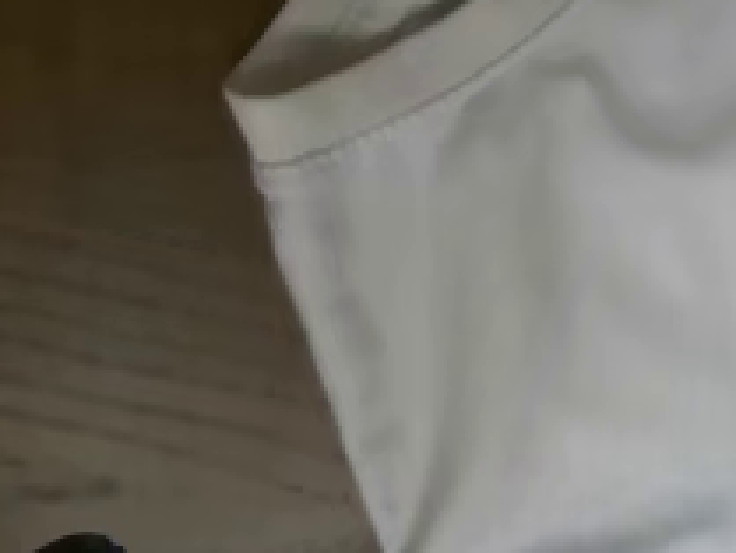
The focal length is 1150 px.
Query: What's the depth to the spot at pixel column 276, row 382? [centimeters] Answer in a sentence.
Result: In this image, the depth of the spot at pixel column 276, row 382 is roughly 26.4cm.
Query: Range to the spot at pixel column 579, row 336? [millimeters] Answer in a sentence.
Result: The estimated depth of the spot at pixel column 579, row 336 from the camera is 263mm.
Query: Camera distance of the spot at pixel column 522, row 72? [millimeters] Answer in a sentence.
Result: The spot at pixel column 522, row 72 has a depth from the camera of 251mm.
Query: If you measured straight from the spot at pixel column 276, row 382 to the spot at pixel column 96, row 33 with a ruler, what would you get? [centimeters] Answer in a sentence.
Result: The actual distance between the spot at pixel column 276, row 382 and the spot at pixel column 96, row 33 is close to 8.1cm.
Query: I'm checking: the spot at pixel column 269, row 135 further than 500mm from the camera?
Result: No.
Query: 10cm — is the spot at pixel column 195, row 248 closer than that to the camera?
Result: No.
